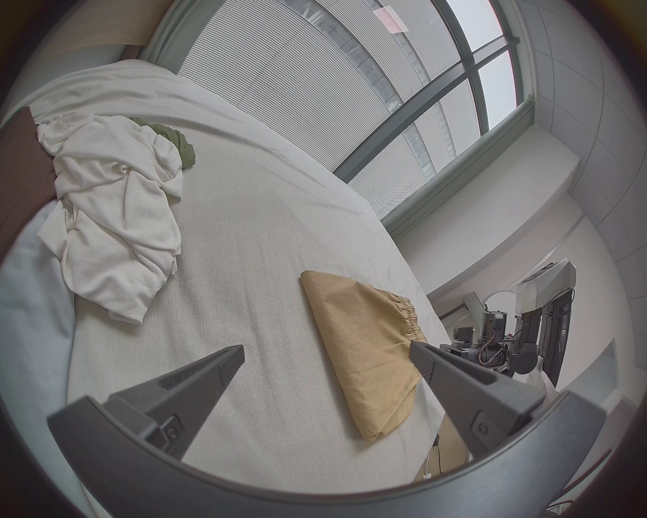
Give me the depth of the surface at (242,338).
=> Estimated at 165 millimeters.
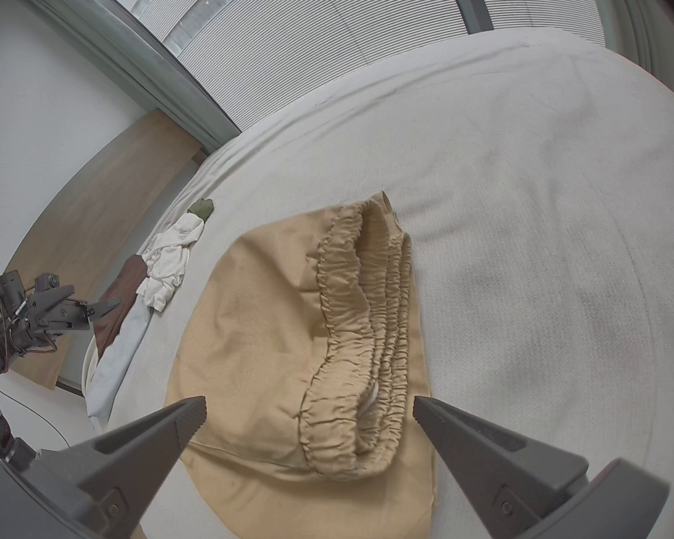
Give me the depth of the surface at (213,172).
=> Estimated at 749 millimeters.
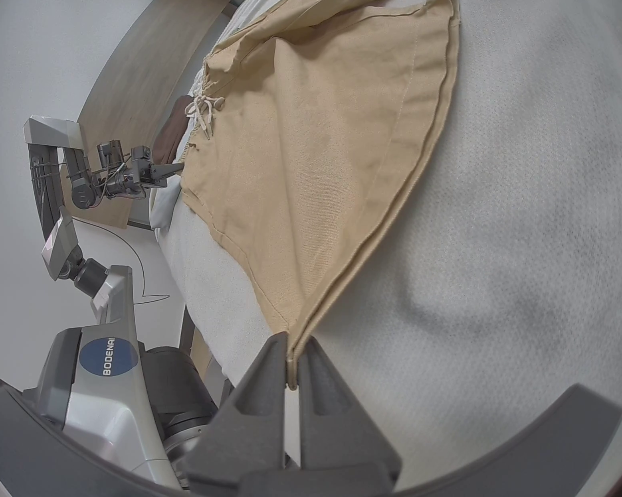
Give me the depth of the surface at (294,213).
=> Estimated at 118 millimeters.
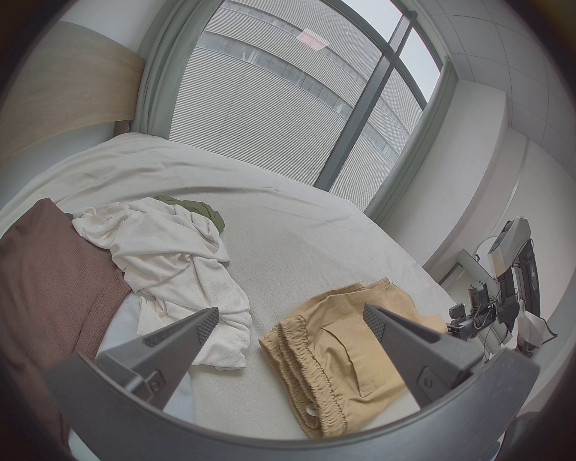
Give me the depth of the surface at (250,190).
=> Estimated at 566 millimeters.
